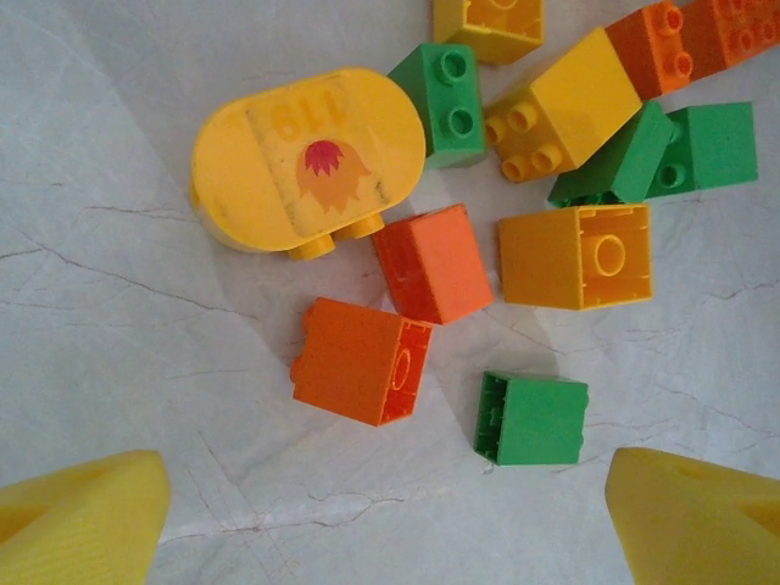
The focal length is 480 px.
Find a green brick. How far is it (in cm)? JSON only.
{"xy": [530, 419], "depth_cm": 17.3}
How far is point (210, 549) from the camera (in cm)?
14.6
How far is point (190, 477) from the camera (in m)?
0.14
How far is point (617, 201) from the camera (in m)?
0.17
